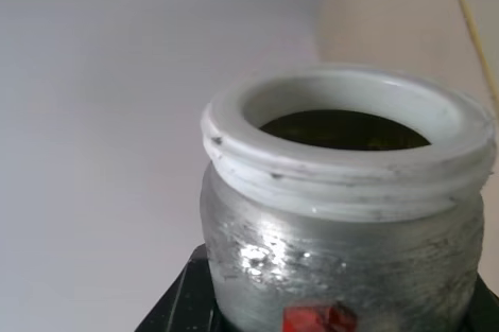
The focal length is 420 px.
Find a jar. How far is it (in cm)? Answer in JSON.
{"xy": [345, 250], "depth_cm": 5.4}
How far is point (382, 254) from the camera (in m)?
0.054
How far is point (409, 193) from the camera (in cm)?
5.2
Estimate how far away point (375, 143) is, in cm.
7.0
